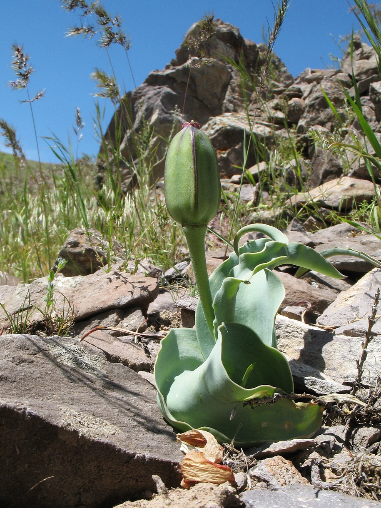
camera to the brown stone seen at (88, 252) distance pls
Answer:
roughly 78.2 cm
